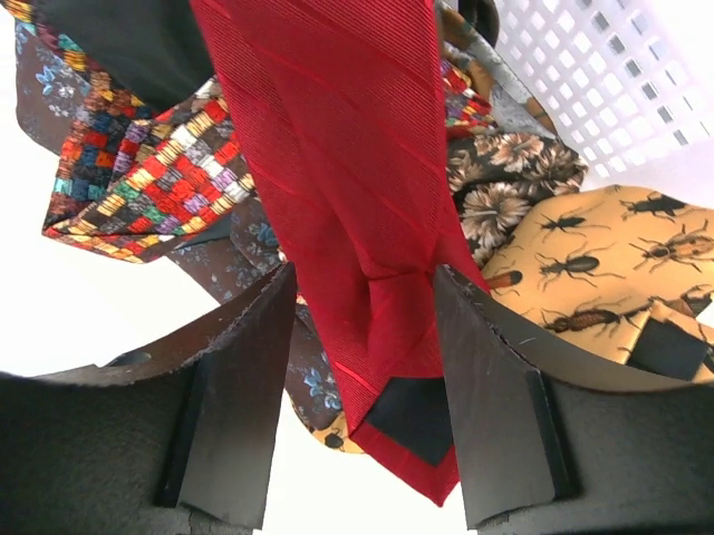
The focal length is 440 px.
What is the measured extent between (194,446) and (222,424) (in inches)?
0.51

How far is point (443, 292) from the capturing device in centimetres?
13.4

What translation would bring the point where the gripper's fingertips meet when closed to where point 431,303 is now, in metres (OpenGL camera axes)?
(0.027, 0.005, -0.002)

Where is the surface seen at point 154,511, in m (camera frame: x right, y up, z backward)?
(-0.029, -0.035, -0.060)

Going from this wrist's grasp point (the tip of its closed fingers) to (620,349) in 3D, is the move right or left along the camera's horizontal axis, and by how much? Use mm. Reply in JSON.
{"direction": "right", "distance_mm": 83}

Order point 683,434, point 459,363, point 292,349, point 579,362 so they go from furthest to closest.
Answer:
1. point 292,349
2. point 459,363
3. point 579,362
4. point 683,434

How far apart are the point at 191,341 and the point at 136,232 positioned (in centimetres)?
9.1

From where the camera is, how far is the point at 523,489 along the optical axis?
0.216 ft

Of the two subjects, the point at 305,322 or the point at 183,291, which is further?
the point at 183,291

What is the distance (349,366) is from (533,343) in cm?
9.8

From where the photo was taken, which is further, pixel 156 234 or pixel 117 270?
pixel 117 270

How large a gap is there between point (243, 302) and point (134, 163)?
91 millimetres

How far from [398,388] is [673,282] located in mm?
102

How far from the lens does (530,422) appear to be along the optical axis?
0.063 meters

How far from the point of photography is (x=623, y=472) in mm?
45

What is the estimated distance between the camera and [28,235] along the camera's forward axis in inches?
13.76

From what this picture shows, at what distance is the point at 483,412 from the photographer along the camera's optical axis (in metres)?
0.088

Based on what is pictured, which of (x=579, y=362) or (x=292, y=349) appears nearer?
(x=579, y=362)

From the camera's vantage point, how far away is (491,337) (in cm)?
9.0

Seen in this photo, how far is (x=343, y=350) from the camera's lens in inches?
6.63

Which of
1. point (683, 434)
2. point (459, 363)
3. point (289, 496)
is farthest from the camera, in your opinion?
point (289, 496)

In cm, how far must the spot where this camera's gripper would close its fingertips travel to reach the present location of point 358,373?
3.2

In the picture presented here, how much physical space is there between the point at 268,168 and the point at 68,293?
29.1cm

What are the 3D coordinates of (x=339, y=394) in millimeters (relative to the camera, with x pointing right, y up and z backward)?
(-8, -53, -179)

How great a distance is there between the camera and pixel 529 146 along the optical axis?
0.179m

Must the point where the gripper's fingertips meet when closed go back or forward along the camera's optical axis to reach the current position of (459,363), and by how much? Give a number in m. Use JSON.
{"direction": "back", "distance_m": 0.038}

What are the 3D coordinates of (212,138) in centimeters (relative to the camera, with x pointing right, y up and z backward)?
(-5.0, 4.5, -14.8)
